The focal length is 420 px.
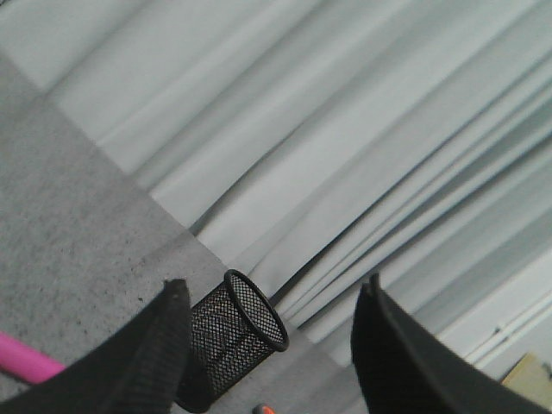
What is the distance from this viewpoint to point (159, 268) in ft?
1.693

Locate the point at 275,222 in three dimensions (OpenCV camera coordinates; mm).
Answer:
(-2, 62, 754)

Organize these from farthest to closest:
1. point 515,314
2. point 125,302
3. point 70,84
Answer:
point 515,314
point 70,84
point 125,302

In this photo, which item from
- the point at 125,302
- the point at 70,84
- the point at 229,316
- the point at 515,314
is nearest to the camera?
the point at 229,316

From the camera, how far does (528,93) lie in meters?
0.786

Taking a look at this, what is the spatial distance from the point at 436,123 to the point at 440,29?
0.168 metres

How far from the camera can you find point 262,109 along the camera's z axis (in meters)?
0.663

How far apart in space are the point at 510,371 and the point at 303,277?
0.711 m

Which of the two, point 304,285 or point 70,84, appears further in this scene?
point 304,285

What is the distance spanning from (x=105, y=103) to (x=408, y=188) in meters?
0.556

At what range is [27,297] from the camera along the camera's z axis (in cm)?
29.8

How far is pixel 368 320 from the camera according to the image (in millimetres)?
96

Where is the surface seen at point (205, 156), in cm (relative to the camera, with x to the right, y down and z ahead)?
(-11.2, -5.0, 67.0)

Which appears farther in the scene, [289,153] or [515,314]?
[515,314]

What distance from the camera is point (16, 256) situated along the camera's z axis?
31.7cm

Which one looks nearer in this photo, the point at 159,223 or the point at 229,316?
the point at 229,316

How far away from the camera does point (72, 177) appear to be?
1.578ft

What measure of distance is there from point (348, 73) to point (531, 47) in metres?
0.353

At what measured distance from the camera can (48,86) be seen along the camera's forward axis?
1.877ft

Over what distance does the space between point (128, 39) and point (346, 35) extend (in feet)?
1.054

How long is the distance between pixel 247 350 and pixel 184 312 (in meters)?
0.281

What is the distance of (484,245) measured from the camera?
952 millimetres

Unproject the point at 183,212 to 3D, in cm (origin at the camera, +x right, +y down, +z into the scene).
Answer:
(-15.6, 4.1, 70.7)
